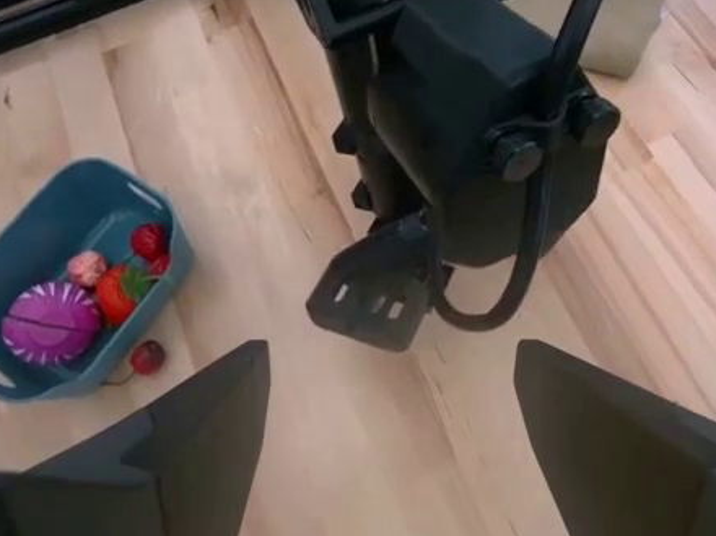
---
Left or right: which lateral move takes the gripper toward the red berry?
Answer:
left
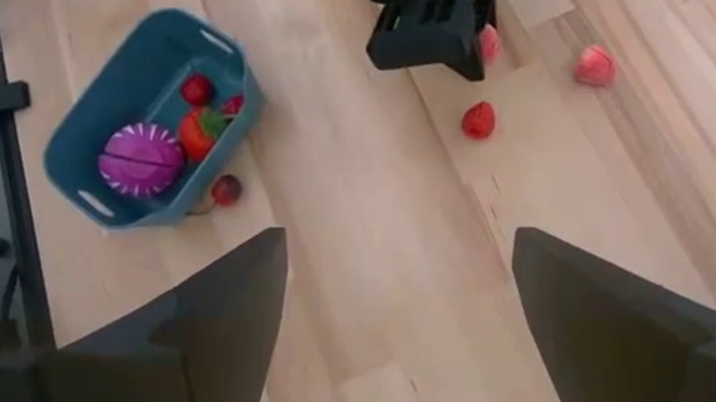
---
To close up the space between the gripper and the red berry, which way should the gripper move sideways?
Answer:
left
